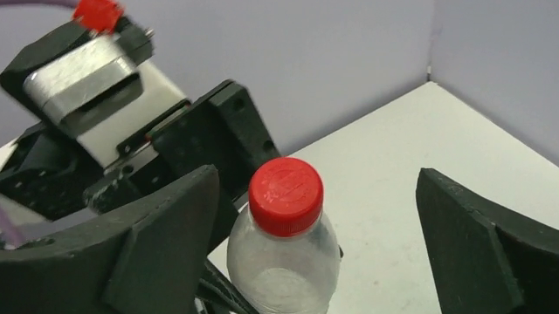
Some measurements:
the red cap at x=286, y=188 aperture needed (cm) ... 2.9
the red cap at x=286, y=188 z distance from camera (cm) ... 15.3
